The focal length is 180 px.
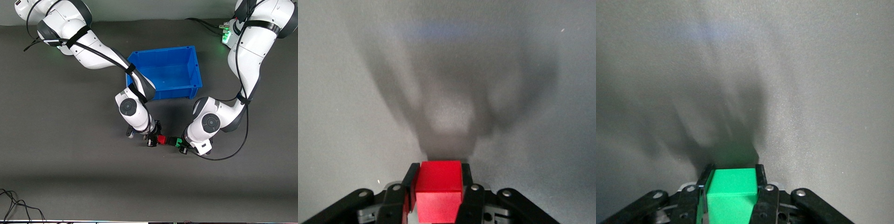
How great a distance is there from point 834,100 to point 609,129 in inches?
7.22

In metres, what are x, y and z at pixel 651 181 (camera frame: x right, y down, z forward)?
(-0.085, 0.060, 0.161)

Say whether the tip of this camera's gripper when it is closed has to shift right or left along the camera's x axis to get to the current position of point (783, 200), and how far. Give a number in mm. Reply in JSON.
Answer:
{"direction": "right", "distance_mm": 33}

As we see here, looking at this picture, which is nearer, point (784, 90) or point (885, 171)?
point (784, 90)

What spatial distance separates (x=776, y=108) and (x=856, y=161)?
0.098 meters

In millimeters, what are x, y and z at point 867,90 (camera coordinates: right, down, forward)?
(100, -20, 148)

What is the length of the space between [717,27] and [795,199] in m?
0.122

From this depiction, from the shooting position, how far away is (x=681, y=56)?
5.08 inches

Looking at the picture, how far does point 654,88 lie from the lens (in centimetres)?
13.5

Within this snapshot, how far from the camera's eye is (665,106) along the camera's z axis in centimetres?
14.0

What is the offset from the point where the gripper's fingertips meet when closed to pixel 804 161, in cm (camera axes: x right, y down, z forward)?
(6.4, -1.8, 0.2)

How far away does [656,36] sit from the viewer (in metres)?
0.124

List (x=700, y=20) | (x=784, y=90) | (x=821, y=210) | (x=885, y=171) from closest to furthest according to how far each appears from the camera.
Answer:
(x=821, y=210)
(x=700, y=20)
(x=784, y=90)
(x=885, y=171)

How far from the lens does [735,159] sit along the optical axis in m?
0.161

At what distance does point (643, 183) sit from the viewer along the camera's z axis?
0.527ft

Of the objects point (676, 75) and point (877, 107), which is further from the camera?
point (877, 107)

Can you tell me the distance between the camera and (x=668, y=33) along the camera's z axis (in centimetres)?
12.4

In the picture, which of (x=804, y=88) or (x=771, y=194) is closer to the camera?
(x=771, y=194)

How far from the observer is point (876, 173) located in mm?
177

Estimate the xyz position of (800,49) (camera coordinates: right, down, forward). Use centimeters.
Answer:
(4.0, -4.8, 13.4)

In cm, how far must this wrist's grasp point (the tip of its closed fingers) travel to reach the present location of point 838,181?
10.3

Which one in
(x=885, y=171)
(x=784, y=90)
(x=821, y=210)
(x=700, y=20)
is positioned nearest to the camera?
(x=821, y=210)

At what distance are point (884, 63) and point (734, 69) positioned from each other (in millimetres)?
118

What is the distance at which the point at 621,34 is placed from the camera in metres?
0.121

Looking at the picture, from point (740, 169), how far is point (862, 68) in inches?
5.02

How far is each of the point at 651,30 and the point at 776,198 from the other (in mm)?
135

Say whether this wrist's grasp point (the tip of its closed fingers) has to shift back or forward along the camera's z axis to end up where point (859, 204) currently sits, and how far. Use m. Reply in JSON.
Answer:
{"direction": "forward", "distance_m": 0.025}
